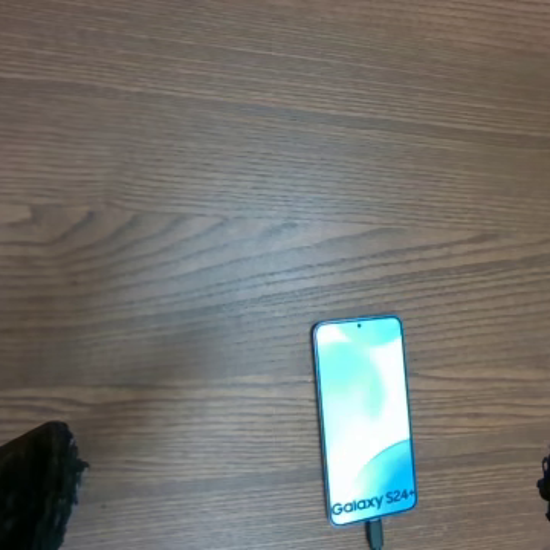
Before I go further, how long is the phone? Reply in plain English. Tip to tip, the phone measures about 0.158 metres.
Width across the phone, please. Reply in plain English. The true width of the phone is 0.073 metres.
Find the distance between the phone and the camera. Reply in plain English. From where the picture was taken, the phone is about 0.396 metres away.
